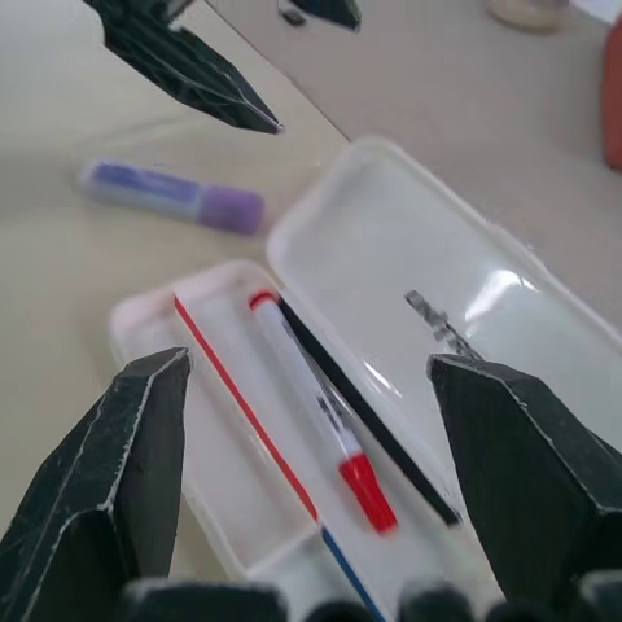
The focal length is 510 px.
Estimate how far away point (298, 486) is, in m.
0.209
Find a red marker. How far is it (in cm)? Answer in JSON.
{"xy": [354, 467], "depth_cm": 21.3}
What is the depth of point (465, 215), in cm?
22.5
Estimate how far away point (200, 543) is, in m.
0.201
